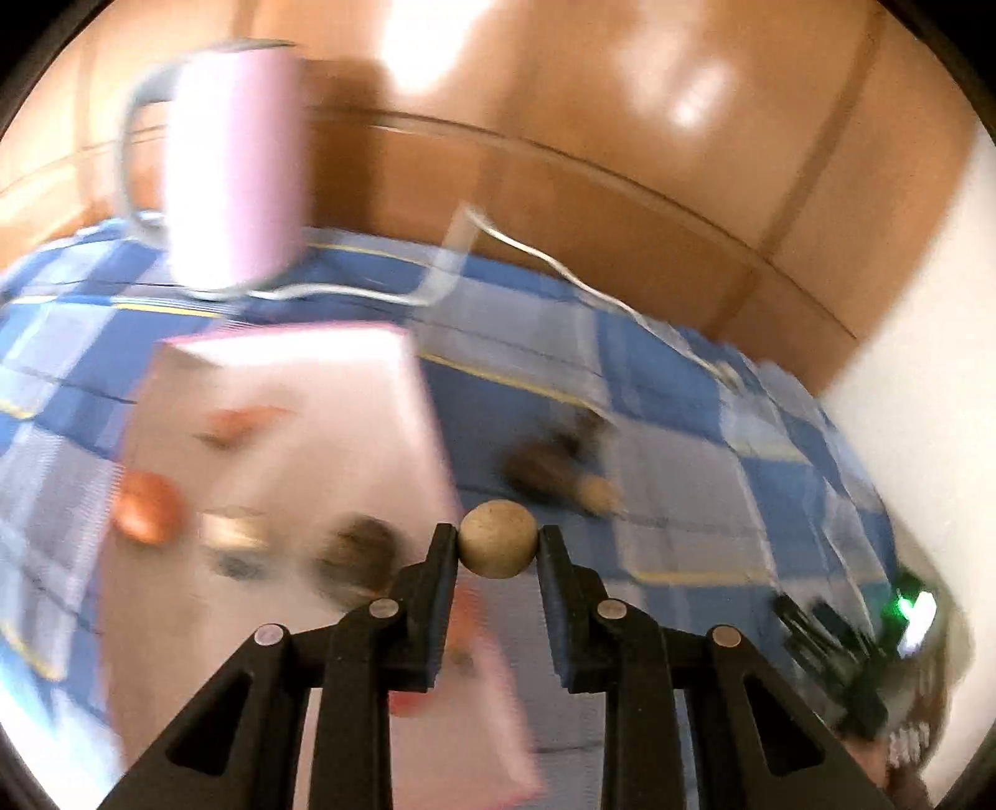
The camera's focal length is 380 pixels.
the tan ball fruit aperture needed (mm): 24
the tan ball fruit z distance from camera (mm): 107
